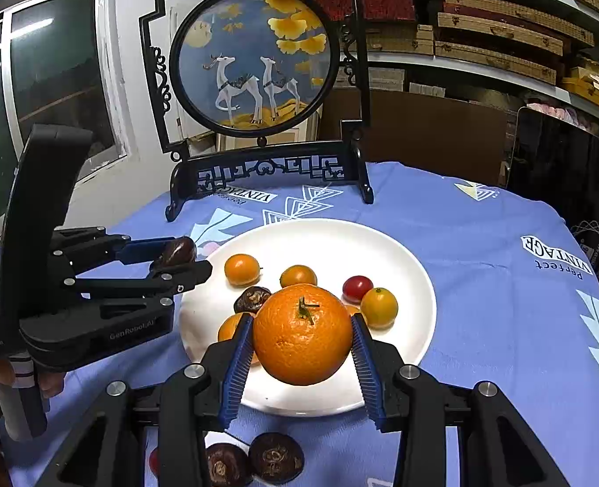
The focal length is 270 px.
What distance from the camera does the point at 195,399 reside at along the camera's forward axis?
0.207ft

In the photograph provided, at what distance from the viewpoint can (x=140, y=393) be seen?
6.4 cm

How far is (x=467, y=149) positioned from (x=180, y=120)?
1428 mm

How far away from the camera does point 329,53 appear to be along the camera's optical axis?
0.378 metres

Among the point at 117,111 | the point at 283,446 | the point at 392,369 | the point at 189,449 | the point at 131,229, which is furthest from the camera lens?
the point at 117,111

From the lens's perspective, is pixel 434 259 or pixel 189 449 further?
pixel 434 259

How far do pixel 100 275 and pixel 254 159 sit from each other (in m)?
0.348

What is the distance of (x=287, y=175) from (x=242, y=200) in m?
0.102

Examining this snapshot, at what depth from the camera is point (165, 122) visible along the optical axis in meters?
0.446

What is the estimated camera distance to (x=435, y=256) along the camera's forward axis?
328mm

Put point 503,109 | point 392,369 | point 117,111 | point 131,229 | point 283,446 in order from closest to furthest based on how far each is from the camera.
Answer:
1. point 392,369
2. point 283,446
3. point 131,229
4. point 503,109
5. point 117,111

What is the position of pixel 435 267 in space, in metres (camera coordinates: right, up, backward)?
(0.172, -0.030, -0.312)

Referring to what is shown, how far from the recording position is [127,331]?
10.4cm

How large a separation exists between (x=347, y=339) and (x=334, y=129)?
122.3cm

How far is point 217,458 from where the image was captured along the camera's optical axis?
14.3 centimetres

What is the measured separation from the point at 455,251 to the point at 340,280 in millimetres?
173

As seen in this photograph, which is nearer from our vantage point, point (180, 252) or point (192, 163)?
point (180, 252)

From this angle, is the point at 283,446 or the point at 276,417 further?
the point at 276,417

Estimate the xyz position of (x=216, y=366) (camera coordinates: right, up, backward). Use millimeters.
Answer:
(-27, -39, -78)

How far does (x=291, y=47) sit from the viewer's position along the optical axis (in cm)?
37.5

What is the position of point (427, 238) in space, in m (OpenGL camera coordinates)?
(0.185, 0.008, -0.361)

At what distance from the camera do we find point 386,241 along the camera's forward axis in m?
0.314

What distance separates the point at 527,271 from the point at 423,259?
15.9cm
